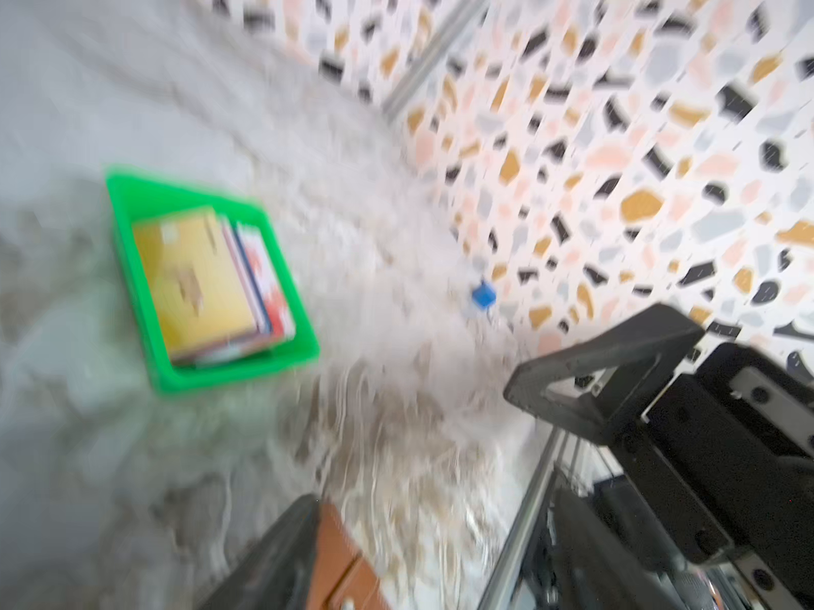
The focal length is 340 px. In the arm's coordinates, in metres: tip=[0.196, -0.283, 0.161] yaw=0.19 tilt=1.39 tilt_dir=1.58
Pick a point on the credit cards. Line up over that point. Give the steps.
Credit cards: pixel (200, 280)
Where the gripper would land: (204, 607)
Gap right in the picture ≈ -0.085 m
Gap up in the picture ≈ 0.140 m
Picture right, in the arm's axes = (cos(yaw), sin(yaw)) = (cos(0.19), sin(0.19)) = (0.982, 0.189)
Picture up, in the arm's axes = (-sin(yaw), cos(yaw)) = (-0.189, 0.982)
Move = gap right × picture right + gap up × picture up = -0.085 × (0.982, 0.189) + 0.140 × (-0.189, 0.982) = (-0.110, 0.121) m
Goal = tip + move = (0.196, -0.283) + (-0.110, 0.121) = (0.086, -0.162) m
Length of the move = √((-0.110)² + 0.121²) = 0.164 m
Lined up already (within 0.02 m)? 0.164 ≥ 0.02, so no
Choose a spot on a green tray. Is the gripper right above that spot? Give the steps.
Green tray: pixel (217, 377)
Where the gripper would land: (204, 607)
Gap right in the picture ≈ -0.047 m (measured in the arm's xy plane; from this camera angle, the point appears right of the landing spot)
Gap up in the picture ≈ 0.093 m
Picture right, in the arm's axes = (cos(yaw), sin(yaw)) = (cos(0.19), sin(0.19)) = (0.982, 0.189)
Picture up, in the arm's axes = (-sin(yaw), cos(yaw)) = (-0.189, 0.982)
Move = gap right × picture right + gap up × picture up = -0.047 × (0.982, 0.189) + 0.093 × (-0.189, 0.982) = (-0.064, 0.082) m
Goal = tip + move = (0.196, -0.283) + (-0.064, 0.082) = (0.132, -0.201) m
Length of the move = √((-0.064)² + 0.082²) = 0.104 m
Lined up (within 0.02 m)? 0.104 ≥ 0.02, so no
